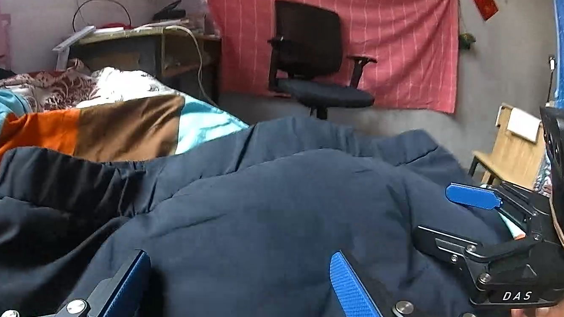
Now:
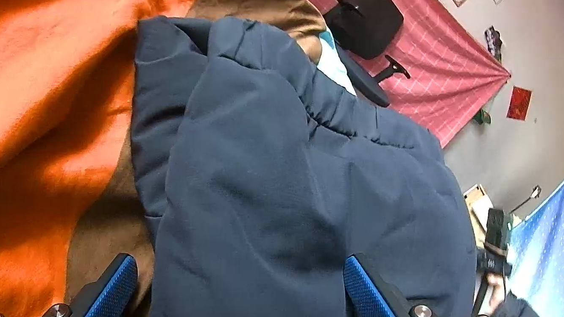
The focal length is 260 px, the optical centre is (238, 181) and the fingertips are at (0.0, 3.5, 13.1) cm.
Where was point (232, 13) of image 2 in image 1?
[97, 152]
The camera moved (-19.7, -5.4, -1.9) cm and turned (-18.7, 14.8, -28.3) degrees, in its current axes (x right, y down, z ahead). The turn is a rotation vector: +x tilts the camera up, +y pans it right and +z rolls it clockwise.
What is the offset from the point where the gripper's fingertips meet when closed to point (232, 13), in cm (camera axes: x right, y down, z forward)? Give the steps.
In image 1: (97, 152)
Lens distortion: too large to triangulate
Depth ~ 24.3 cm
Right of the camera ~ -0.7 cm
Down from the camera ~ -18.5 cm
From the fingertips = (right, down, depth) - fingertips = (-0.7, -18.5, 24.3) - (0.0, 3.5, 13.1) = (-0.7, -22.0, 11.2) cm
Between the fingers? no
